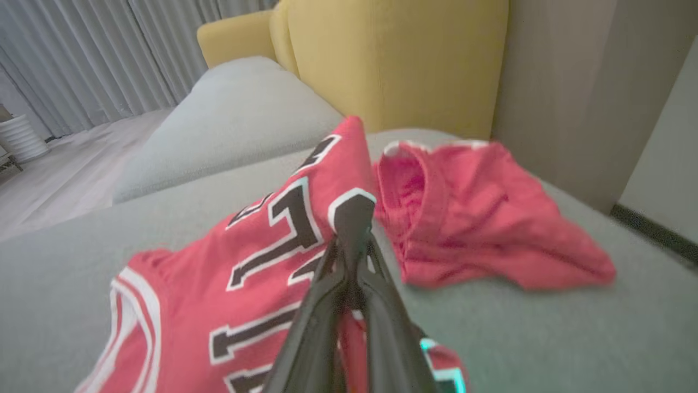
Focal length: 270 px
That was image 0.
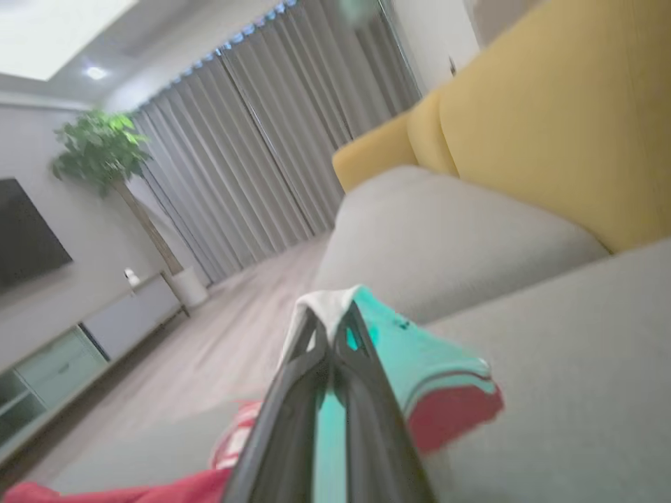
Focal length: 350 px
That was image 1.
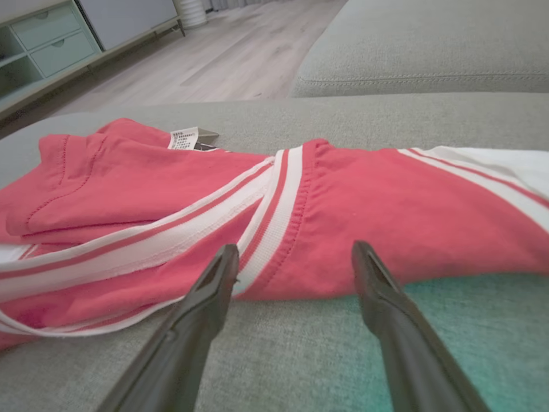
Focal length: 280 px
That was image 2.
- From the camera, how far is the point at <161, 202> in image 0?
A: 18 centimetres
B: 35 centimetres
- B: 35 centimetres
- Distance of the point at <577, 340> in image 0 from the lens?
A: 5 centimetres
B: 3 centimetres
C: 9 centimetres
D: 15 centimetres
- D: 15 centimetres
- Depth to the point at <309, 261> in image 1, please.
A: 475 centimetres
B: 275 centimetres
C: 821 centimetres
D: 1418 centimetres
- B: 275 centimetres
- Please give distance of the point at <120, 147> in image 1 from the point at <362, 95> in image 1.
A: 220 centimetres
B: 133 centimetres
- A: 220 centimetres
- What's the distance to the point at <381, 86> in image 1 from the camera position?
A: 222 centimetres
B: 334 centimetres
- B: 334 centimetres
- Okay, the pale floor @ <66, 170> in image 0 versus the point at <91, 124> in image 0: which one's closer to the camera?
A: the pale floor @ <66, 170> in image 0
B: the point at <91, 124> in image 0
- A: the pale floor @ <66, 170> in image 0
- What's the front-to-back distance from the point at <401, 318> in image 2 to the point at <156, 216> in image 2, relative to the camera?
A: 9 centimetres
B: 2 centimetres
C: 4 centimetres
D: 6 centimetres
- A: 9 centimetres
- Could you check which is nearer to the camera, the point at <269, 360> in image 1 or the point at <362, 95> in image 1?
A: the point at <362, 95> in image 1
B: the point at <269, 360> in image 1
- B: the point at <269, 360> in image 1
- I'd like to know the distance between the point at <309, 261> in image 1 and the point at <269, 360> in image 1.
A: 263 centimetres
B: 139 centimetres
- B: 139 centimetres
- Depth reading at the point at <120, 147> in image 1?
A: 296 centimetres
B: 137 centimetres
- A: 296 centimetres
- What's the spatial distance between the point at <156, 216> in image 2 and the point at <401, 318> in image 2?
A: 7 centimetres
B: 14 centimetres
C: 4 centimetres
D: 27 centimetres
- B: 14 centimetres
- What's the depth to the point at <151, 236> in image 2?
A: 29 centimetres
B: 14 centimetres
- B: 14 centimetres
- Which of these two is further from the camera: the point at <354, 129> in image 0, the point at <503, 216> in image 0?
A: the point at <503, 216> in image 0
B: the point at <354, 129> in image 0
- A: the point at <503, 216> in image 0
